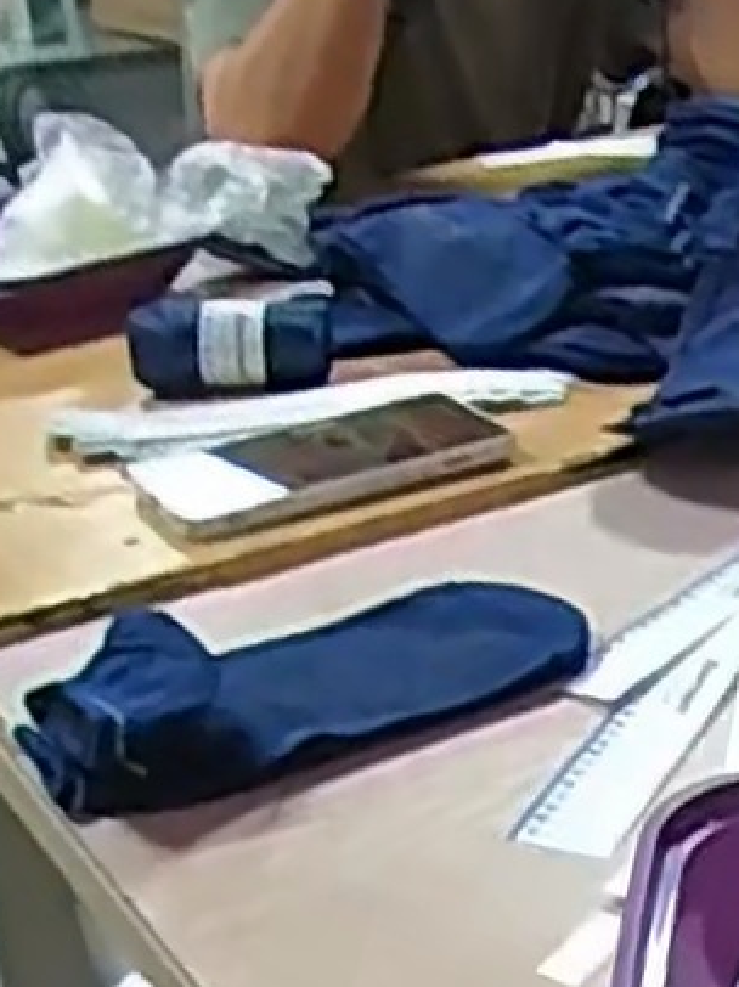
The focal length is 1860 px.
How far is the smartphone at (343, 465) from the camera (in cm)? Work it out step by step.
Edges: (141, 510), (503, 425)
Real span across the view ~ 16.9 cm
Span in pixels = sqrt((503 - 141)**2 + (510 - 425)**2) = 372 px
Distance from the camera = focal length * real span / span in pixels = 1860 * 16.9 / 372 = 84.5 cm
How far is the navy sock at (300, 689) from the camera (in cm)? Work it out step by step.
Edges: (13, 733), (591, 638)
Real span across the view ~ 20.7 cm
Span in pixels = sqrt((591 - 13)**2 + (733 - 638)**2) = 586 px
Distance from the camera = focal length * real span / span in pixels = 1860 * 20.7 / 586 = 65.7 cm
